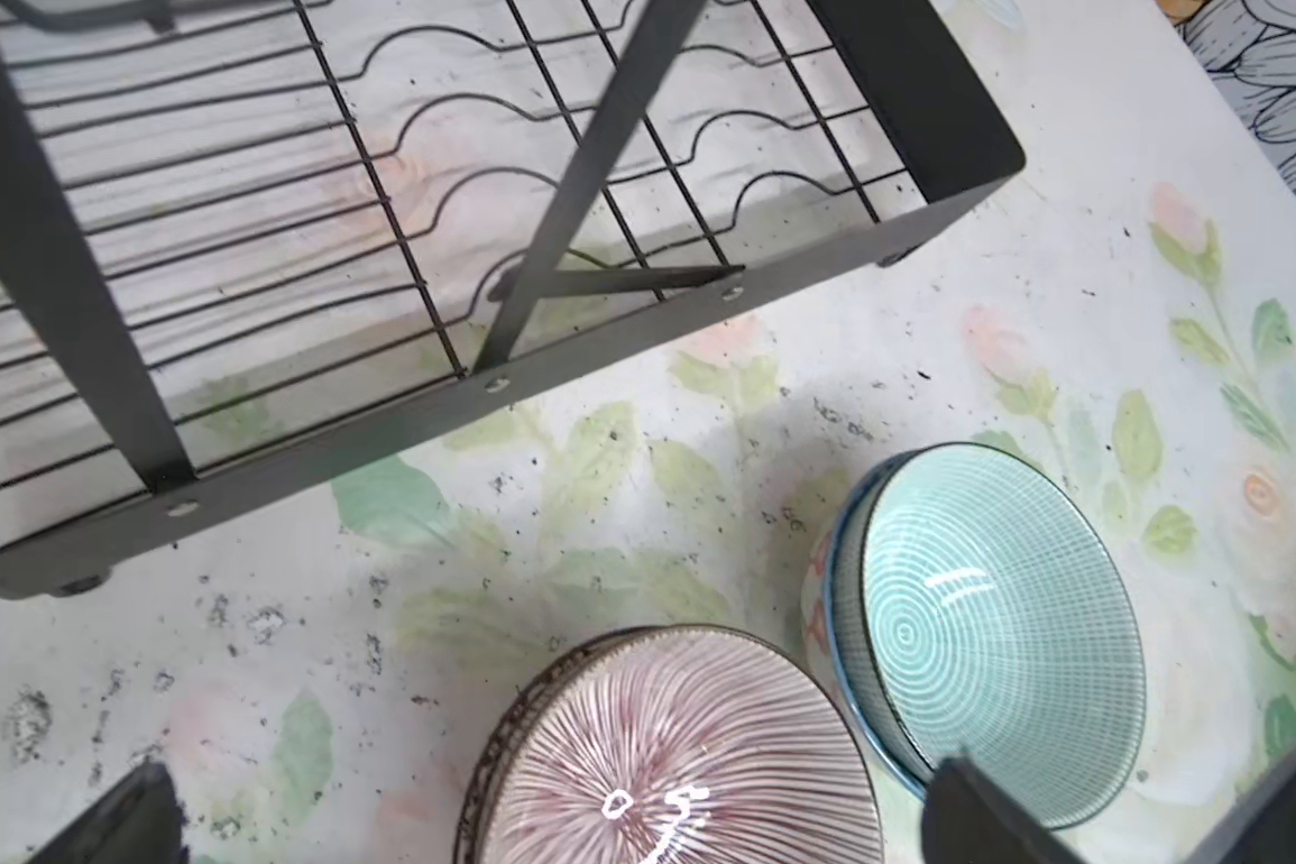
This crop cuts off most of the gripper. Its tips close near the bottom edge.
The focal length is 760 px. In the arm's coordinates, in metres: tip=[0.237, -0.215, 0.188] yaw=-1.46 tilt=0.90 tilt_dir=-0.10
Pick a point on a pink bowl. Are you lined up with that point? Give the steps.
Pink bowl: at (669, 849)
Where the gripper would land if lowered straight down: (412, 763)
Error right in the picture: about 0.075 m
Error up in the picture: about -0.022 m
Picture right, in the arm's axes = (cos(yaw), sin(yaw)) = (cos(-1.46), sin(-1.46)) = (0.111, -0.994)
Picture up, in the arm's axes = (-sin(yaw), cos(yaw)) = (0.994, 0.111)
Move = error right * picture right + error up * picture up = 0.075 * (0.111, -0.994) + (-0.022) * (0.994, 0.111) = (-0.014, -0.077) m
New position = tip + move = (0.237, -0.215) + (-0.014, -0.077) = (0.223, -0.292) m
Distance to move = sqrt((-0.014)^2 + (-0.077)^2) = 0.078 m
Lined up (within 0.02 m)? 0.078 >= 0.02, so no
